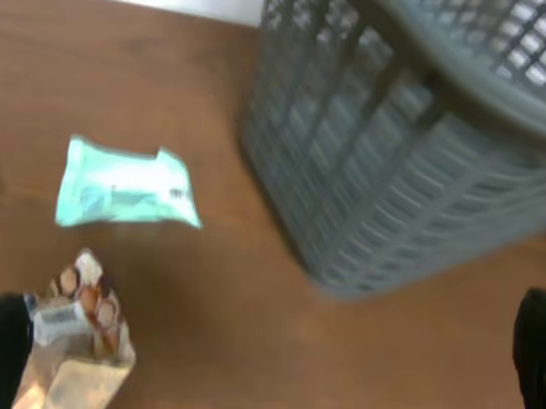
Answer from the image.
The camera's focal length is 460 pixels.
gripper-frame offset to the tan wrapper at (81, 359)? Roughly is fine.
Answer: left: 4 in, down: 6 in, forward: 5 in
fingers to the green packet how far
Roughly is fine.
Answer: 12 in
